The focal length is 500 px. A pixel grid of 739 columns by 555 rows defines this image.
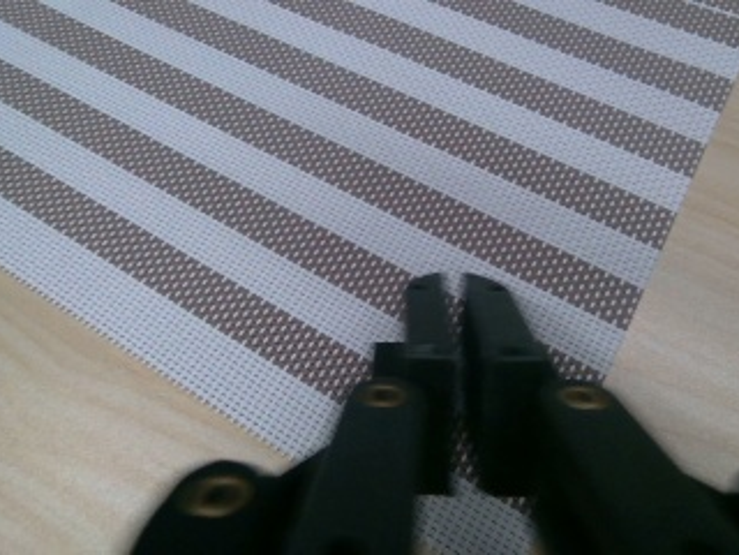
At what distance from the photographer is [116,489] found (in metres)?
0.11

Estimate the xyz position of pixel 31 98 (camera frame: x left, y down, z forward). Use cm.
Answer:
(10.0, -5.3, 15.4)

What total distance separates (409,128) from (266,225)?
47 mm

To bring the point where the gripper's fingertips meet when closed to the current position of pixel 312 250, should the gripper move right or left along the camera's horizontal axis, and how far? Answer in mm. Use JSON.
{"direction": "left", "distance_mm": 30}

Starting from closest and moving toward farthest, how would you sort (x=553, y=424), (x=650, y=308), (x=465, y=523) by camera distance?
(x=553, y=424) → (x=465, y=523) → (x=650, y=308)

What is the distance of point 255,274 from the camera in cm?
12.6

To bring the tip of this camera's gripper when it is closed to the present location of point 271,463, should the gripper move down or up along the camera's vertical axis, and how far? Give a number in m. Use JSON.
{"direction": "down", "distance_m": 0.033}

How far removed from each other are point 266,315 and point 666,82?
0.12 metres

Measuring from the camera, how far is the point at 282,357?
0.12m

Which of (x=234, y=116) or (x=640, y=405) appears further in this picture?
(x=234, y=116)

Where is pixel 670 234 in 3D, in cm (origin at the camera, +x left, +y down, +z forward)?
(-7.4, -1.0, 11.8)

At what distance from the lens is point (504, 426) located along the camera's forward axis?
2.82 inches

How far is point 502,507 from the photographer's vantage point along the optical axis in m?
0.09

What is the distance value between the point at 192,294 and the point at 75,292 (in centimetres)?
3.1

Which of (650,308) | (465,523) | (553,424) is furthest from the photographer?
(650,308)

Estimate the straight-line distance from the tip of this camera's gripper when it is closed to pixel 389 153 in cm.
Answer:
4.7

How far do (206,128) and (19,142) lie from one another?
0.179ft

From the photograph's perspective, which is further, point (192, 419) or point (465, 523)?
point (192, 419)

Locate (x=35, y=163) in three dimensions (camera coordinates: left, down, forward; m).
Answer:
(0.093, -0.032, 0.146)

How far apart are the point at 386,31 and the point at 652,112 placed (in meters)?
0.08

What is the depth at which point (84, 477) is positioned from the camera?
114mm

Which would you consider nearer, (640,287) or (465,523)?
(465,523)

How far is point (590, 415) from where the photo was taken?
6.1cm

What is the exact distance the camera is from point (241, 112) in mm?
144

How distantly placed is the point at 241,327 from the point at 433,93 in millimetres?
82

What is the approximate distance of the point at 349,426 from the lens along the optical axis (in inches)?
2.44

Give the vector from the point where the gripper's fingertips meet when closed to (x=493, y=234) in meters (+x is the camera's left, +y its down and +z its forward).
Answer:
(-0.015, -0.017, 0.011)
